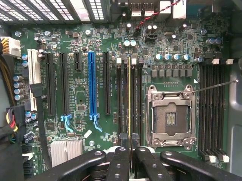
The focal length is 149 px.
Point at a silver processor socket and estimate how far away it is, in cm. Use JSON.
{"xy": [170, 115], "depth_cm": 22.5}
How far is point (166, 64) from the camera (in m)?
0.222
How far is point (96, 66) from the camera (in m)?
0.221
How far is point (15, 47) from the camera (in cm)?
20.2
